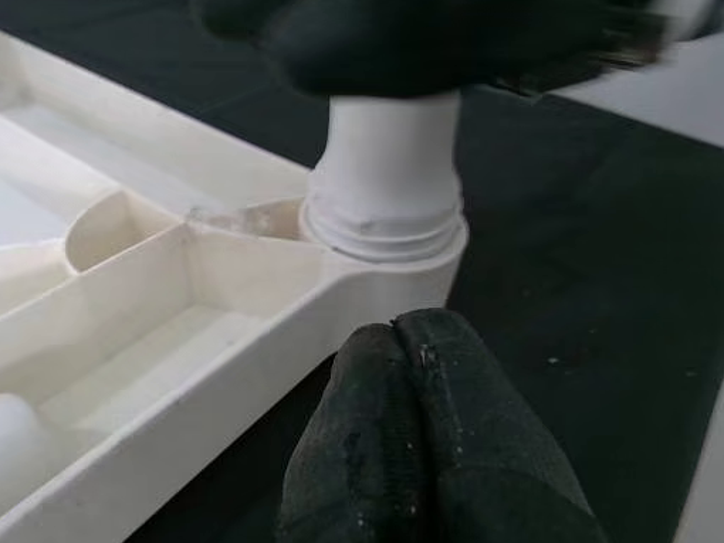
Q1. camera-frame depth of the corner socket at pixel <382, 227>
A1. approx. 16.7 cm

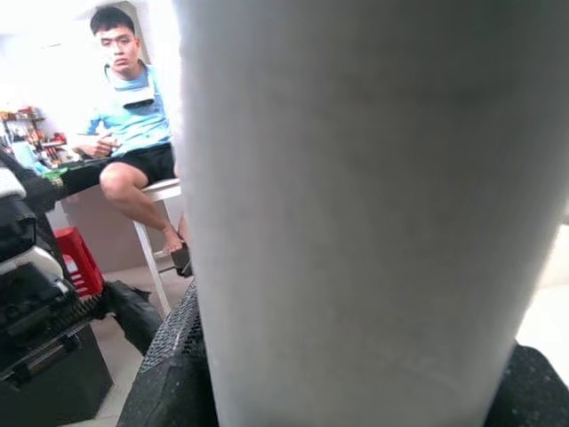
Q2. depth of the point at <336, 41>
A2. approx. 3.9 cm

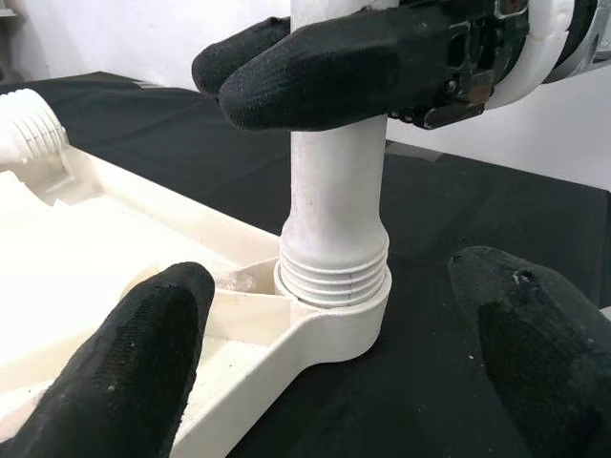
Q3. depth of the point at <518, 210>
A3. approx. 31.3 cm

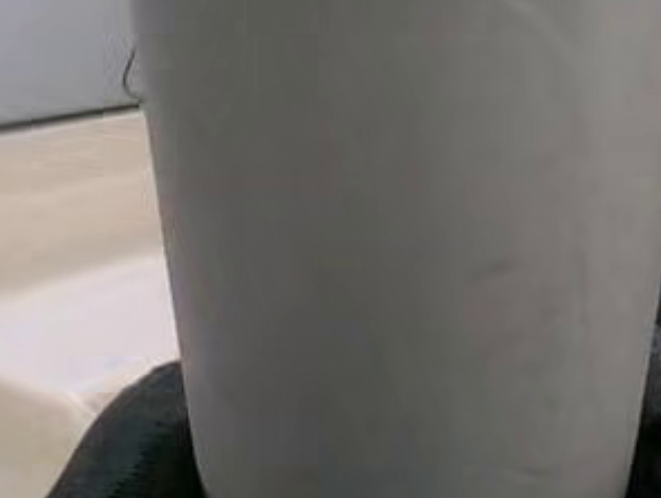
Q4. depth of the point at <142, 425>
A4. approx. 7.3 cm

